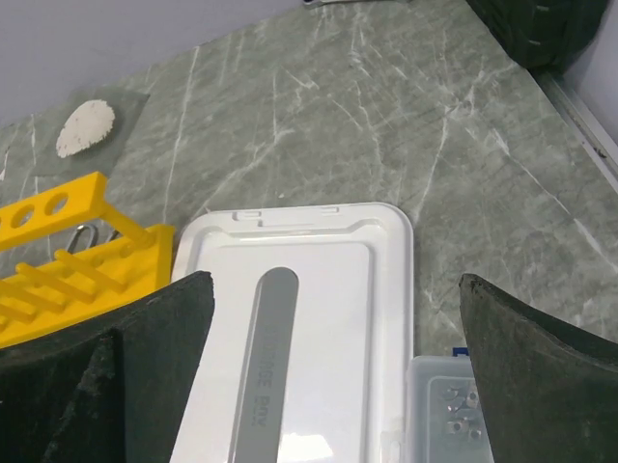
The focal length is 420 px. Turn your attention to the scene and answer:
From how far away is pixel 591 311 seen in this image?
279 millimetres

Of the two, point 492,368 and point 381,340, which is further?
point 381,340

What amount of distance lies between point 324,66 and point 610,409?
0.46m

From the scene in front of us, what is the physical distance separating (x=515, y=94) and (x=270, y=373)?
0.33 meters

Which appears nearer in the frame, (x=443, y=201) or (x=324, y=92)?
(x=443, y=201)

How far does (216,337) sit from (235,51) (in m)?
0.36

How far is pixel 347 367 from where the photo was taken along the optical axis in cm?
30.1

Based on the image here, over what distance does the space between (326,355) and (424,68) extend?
0.30 m

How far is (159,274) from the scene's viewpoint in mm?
376

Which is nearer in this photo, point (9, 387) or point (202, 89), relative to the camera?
point (9, 387)

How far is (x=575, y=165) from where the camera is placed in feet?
1.08

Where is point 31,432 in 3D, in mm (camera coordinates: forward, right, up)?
(71, -44, -32)

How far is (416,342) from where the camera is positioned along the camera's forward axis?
308 millimetres

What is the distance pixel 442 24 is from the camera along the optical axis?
1.455 feet

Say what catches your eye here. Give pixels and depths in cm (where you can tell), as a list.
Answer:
- white lid (359, 289): 32.5 cm
- clear parts box (445, 405)

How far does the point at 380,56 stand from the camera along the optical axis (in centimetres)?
44.9

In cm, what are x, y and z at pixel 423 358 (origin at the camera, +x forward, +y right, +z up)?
(26.8, 7.5, -8.3)

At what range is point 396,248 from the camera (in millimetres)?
330
